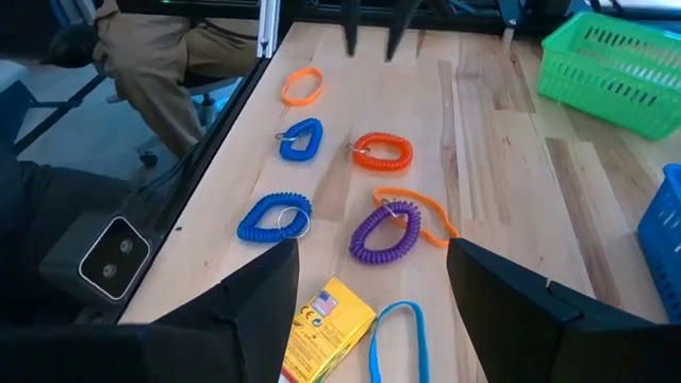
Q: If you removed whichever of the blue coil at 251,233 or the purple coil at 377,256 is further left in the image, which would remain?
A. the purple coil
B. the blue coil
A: A
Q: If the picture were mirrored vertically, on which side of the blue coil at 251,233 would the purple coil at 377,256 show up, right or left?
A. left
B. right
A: B
